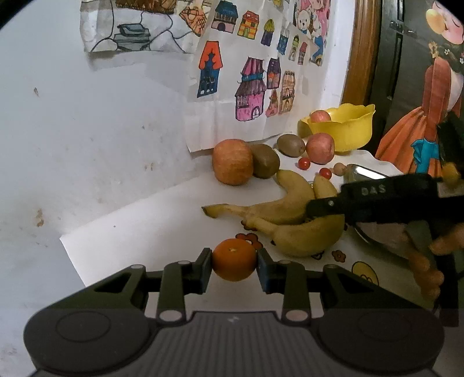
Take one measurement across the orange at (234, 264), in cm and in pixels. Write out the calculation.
Real span ≈ 2.8 cm
Opposite edges: (234, 238), (234, 281)
Span in the image = 281 − 238 = 43 px
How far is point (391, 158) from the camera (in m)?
0.780
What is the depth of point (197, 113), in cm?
26.9
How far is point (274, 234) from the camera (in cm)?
20.4
